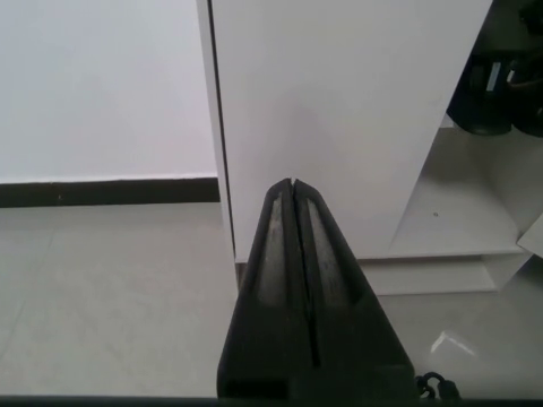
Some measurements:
the spot at <203, 236> distance from lens: 618 millimetres
camera range to the spot at <232, 34>: 261 millimetres
the spot at <34, 114> camera distance: 532 millimetres
the spot at <19, 170> / the spot at <72, 171> distance: 86 millimetres
the spot at <123, 114> z distance from camera: 542 millimetres
the spot at <19, 170> depth estimate: 596 millimetres
